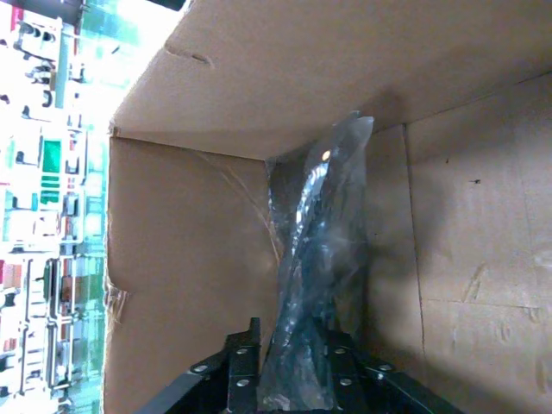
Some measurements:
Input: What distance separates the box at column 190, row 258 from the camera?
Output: From where the picture was taken, the box at column 190, row 258 is about 24.4 cm away.
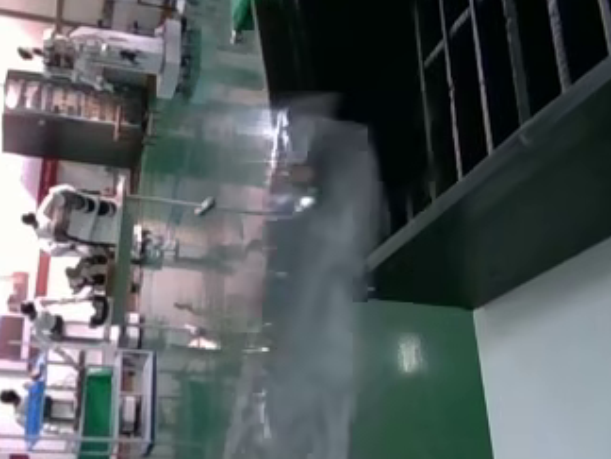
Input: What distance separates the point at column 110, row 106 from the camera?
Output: From where the picture was taken, the point at column 110, row 106 is about 824.7 cm away.
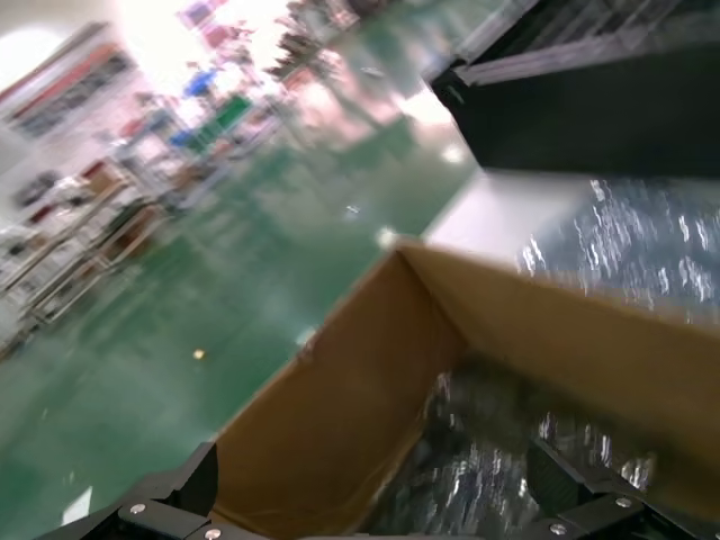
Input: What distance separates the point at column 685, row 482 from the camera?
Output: From where the picture was taken, the point at column 685, row 482 is about 26.2 cm away.
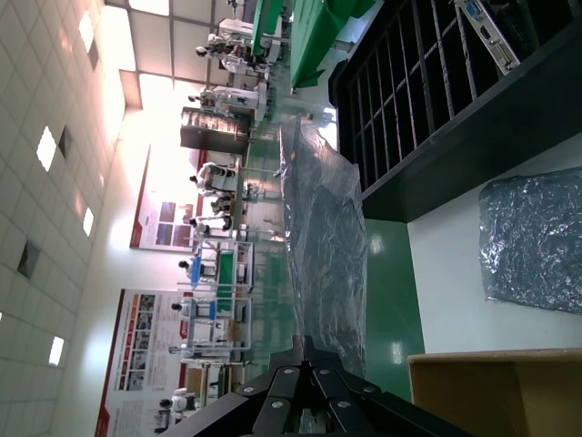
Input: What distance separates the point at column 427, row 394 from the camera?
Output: From where the picture was taken, the point at column 427, row 394 is about 41.0 cm away.
